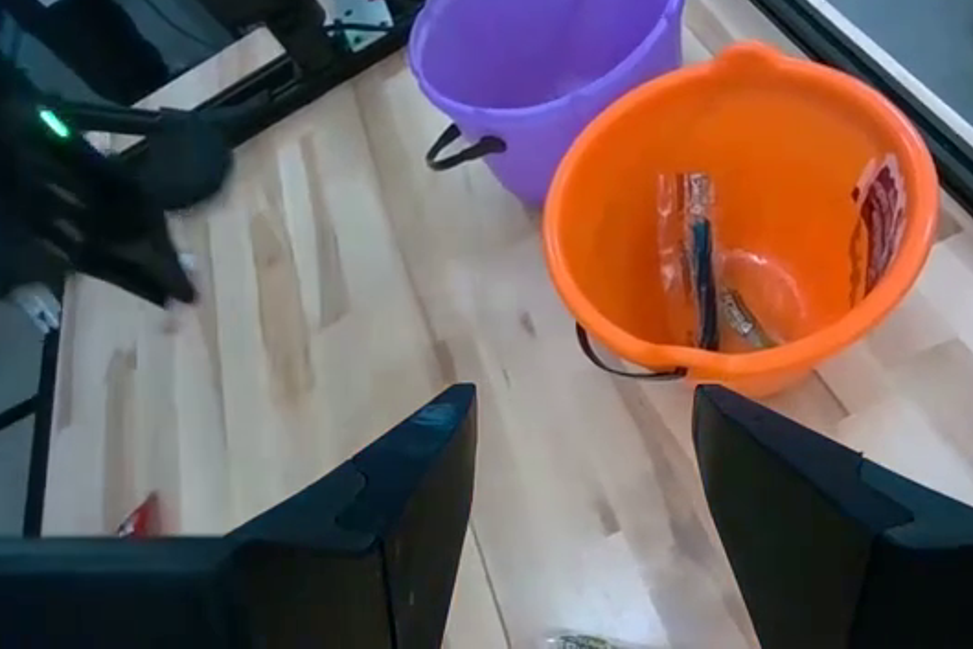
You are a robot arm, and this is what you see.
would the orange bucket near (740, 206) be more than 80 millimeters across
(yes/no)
yes

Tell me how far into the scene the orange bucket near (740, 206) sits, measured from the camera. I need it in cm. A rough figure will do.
around 36 centimeters

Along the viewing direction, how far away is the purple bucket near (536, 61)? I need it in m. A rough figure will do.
around 0.47 meters

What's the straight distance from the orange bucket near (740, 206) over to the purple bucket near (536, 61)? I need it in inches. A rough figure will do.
around 9 inches

